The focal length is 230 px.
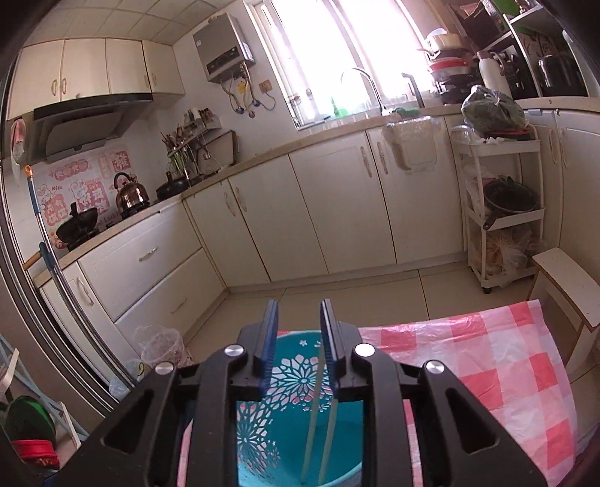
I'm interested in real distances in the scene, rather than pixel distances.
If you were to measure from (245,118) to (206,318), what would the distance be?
4.687 ft

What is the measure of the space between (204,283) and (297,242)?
664 mm

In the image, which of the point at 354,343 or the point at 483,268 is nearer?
the point at 354,343

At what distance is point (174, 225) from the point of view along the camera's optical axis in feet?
3.990

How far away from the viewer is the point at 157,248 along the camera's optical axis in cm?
108.3

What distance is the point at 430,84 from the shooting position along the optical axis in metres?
1.053

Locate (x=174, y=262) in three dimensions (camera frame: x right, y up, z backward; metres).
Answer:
(-0.724, -0.065, -1.190)

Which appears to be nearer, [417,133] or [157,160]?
[417,133]

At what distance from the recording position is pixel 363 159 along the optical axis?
928 millimetres

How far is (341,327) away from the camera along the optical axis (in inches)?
3.75

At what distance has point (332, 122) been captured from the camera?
137.7 cm

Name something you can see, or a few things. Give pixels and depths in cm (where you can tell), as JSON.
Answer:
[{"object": "white trolley", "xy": [499, 210]}, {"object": "basket", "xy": [293, 375], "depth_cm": 18.1}, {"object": "white stool", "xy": [566, 285]}]

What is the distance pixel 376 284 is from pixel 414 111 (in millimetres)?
862

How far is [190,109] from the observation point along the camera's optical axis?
57.75 inches

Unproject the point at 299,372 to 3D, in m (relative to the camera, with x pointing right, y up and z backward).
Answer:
(-0.001, -0.107, -0.181)

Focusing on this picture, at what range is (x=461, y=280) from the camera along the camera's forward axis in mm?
899

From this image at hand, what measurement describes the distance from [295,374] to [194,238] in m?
1.361

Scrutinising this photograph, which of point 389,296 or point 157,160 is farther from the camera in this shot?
point 157,160
